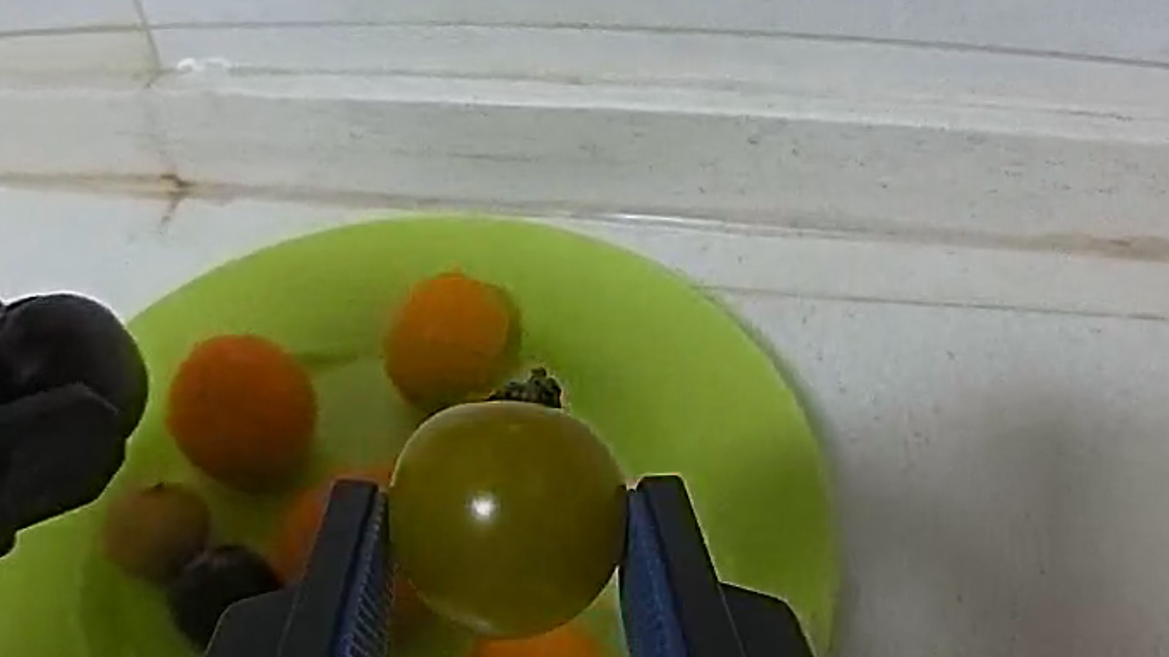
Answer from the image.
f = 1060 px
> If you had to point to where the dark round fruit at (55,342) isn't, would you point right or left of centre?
Right
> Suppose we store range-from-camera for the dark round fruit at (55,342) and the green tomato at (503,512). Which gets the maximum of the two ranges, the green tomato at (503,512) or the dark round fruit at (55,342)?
The dark round fruit
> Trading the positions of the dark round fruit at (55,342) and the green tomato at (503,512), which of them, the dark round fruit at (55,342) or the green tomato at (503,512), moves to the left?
The green tomato
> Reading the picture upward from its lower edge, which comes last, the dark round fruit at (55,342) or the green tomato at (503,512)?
The dark round fruit
